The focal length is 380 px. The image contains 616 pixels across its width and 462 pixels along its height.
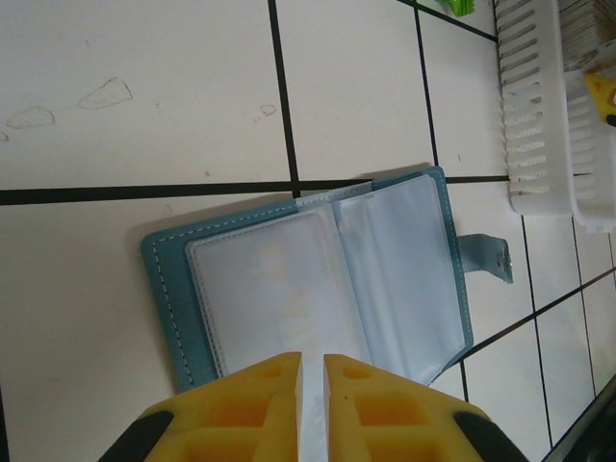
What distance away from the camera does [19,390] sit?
0.10 metres

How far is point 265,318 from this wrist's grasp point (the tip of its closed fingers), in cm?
4.8

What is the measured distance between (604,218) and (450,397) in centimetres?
27.0

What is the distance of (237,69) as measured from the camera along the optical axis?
0.458ft

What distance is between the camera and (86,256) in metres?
0.11

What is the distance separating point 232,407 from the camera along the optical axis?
0.07m

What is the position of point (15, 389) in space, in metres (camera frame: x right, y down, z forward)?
(-0.073, 0.039, 0.094)

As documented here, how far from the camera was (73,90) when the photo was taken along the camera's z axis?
10.7 centimetres

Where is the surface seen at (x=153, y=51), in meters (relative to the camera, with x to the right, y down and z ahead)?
(-0.049, -0.058, 0.121)

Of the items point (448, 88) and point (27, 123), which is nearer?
point (27, 123)

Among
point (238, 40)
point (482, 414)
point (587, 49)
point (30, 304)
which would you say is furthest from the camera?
point (587, 49)

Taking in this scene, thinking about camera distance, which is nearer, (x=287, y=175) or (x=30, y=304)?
(x=30, y=304)

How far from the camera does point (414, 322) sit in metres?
0.19

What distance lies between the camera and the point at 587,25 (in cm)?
22.3

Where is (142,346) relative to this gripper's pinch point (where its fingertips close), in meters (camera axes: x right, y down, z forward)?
(-0.050, 0.000, 0.019)

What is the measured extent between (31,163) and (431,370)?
0.19 metres

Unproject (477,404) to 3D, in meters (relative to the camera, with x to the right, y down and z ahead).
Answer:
(0.100, 0.100, 0.220)

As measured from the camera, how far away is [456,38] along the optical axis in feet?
0.78

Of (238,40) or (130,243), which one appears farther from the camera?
(238,40)

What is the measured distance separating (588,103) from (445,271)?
0.20 metres

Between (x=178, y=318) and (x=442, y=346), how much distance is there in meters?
0.14

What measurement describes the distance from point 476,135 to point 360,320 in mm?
152

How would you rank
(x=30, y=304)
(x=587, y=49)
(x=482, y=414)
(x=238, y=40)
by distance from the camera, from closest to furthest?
(x=482, y=414), (x=30, y=304), (x=238, y=40), (x=587, y=49)

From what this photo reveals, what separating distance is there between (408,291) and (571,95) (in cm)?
21.7

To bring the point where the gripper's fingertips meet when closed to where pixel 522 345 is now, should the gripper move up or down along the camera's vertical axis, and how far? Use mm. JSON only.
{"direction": "down", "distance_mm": 43}

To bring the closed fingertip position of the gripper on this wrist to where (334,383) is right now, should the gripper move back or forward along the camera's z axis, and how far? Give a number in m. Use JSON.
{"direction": "back", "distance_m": 0.020}

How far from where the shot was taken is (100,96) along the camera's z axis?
0.364 feet
